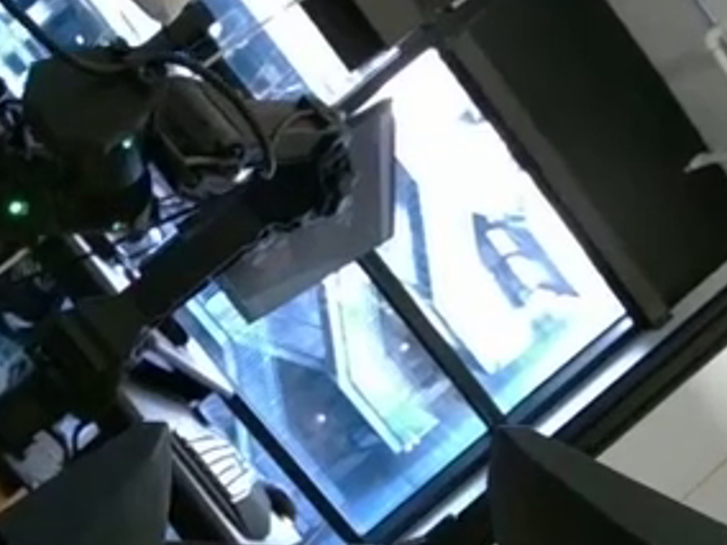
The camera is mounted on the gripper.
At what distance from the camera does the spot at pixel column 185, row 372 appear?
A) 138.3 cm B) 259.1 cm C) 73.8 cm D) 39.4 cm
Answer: A) 138.3 cm
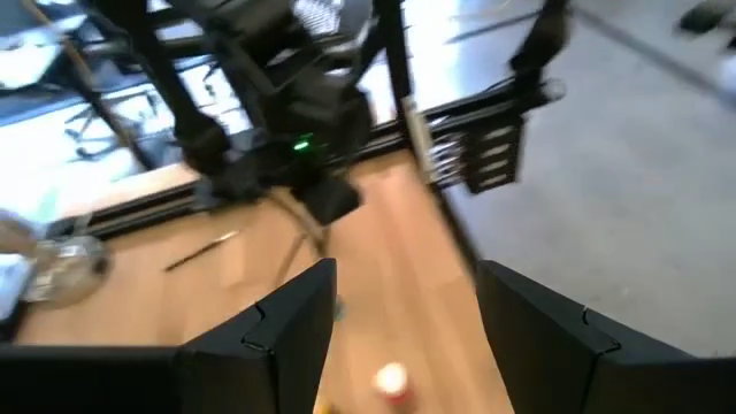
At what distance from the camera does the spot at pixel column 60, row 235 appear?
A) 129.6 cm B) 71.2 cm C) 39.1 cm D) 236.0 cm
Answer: B) 71.2 cm
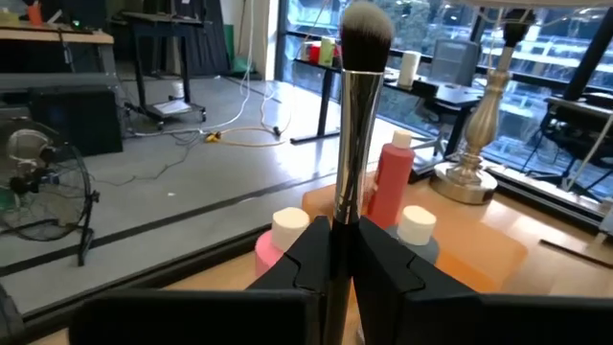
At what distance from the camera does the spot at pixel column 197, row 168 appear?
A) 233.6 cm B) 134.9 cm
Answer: A) 233.6 cm
